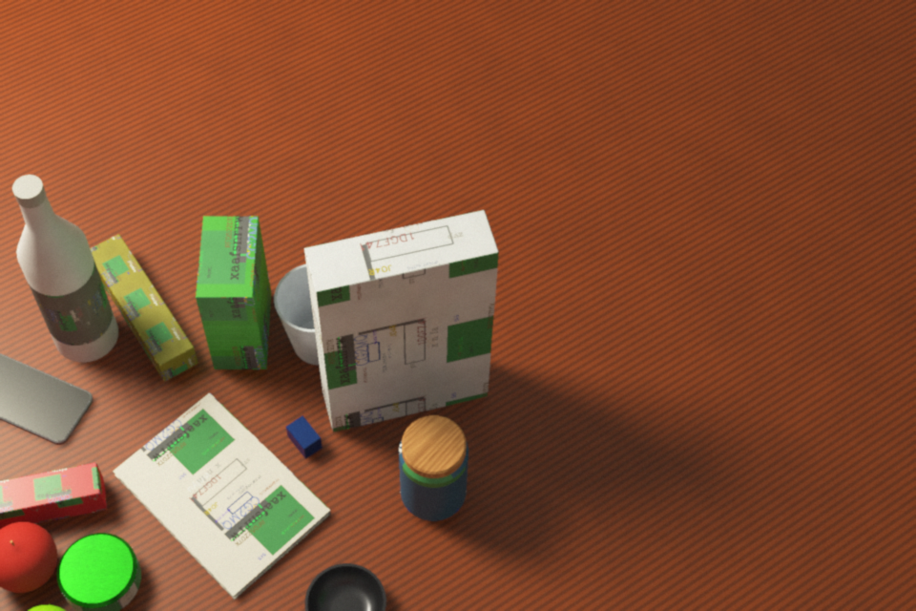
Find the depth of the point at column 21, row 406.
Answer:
About 1.67 m.
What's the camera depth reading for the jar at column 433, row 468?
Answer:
About 1.51 m.
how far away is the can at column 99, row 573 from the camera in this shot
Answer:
About 1.54 m.
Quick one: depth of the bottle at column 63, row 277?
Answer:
About 1.56 m.
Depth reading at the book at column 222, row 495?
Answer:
About 1.62 m.
